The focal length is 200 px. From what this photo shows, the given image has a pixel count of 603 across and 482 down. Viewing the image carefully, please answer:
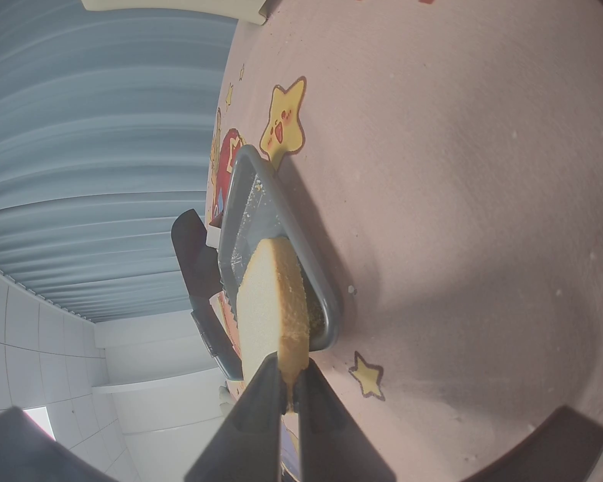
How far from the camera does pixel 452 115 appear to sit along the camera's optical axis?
0.124 feet

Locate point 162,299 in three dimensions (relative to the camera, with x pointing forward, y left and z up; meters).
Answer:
(2.405, 1.997, -0.826)

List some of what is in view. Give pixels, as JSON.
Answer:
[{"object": "bread", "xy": [271, 307]}]

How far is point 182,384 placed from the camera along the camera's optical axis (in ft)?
8.275

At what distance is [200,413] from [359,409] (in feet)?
13.704

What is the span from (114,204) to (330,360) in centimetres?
134.8

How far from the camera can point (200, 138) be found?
0.830 m

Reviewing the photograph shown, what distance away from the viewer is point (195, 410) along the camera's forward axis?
96.51 inches

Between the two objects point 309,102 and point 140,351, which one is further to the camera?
point 140,351

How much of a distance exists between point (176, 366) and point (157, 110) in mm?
3855

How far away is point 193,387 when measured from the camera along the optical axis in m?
2.598

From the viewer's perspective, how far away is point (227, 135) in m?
0.248

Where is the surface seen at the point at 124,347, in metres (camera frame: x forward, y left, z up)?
(2.440, 3.114, -1.838)

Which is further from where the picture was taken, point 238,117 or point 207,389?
point 207,389

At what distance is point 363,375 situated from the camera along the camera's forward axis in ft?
0.227

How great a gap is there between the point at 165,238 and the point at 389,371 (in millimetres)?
1667

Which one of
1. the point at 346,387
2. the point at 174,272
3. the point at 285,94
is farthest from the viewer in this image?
the point at 174,272

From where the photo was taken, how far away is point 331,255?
0.081 metres
